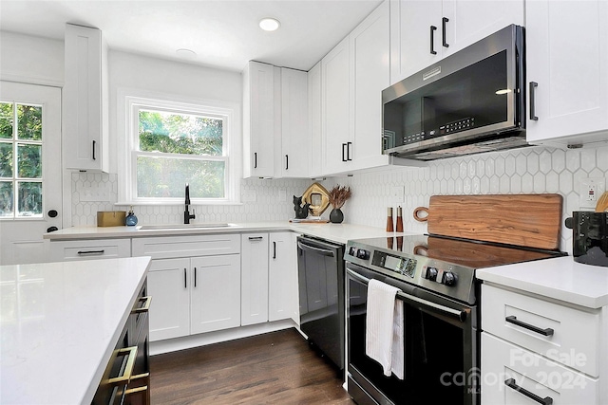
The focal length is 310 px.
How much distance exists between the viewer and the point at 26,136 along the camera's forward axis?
8.26ft

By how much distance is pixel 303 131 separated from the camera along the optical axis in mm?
3162

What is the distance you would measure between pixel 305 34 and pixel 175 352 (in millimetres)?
2720

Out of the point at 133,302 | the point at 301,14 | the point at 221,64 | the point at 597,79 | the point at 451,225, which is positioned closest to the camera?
the point at 133,302

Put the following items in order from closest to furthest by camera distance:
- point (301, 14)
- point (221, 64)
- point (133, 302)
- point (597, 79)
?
point (133, 302) → point (597, 79) → point (301, 14) → point (221, 64)

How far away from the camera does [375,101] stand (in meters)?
2.11

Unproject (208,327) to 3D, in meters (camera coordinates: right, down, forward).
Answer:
(-0.76, 1.00, 2.46)

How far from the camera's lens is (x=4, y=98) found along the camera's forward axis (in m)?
2.46

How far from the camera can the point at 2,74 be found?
8.09 feet

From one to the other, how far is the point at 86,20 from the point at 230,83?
4.11 feet

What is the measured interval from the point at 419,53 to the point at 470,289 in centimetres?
133

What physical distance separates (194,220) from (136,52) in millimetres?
1619

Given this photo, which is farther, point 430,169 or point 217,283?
point 217,283

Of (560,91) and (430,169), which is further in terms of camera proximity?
(430,169)

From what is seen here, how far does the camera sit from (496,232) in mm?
1626

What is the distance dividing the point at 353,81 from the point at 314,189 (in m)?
1.12

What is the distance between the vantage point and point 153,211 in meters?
2.89

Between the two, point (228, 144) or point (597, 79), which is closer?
point (597, 79)

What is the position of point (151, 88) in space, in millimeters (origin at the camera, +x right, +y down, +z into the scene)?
(-1435, -1073, 2891)

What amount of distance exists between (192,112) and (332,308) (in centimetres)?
236

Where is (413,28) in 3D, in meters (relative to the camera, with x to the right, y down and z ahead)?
(0.63, -1.00, 1.77)

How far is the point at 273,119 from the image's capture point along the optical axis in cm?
306

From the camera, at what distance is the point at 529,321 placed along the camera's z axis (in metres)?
0.93
